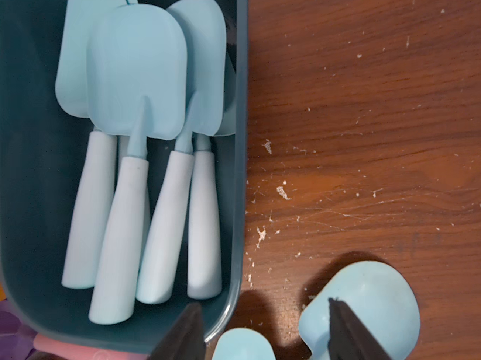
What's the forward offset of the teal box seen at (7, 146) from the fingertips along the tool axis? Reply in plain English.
To be level with the teal box seen at (7, 146), the gripper must still advance 0.097 m.
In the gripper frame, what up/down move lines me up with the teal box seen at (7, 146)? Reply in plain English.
The up/down offset of the teal box seen at (7, 146) from the tool axis, in the gripper's own frame, is 0.029 m up.
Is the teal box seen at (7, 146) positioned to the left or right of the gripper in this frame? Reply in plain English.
The teal box seen at (7, 146) is positioned to the gripper's left.
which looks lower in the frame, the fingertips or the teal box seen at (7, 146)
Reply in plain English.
The fingertips are lower in the frame.
